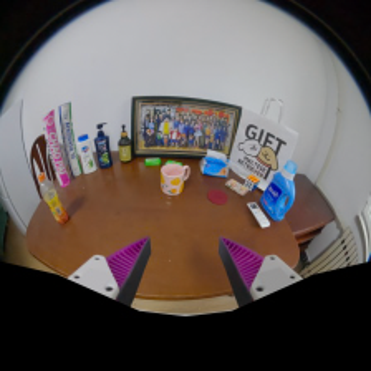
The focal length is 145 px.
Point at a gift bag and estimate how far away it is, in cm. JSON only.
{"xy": [259, 153], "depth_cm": 62.5}
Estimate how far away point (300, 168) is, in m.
1.096
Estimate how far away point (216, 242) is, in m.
0.432
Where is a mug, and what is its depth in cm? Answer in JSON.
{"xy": [174, 178], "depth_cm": 53.6}
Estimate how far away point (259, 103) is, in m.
0.739
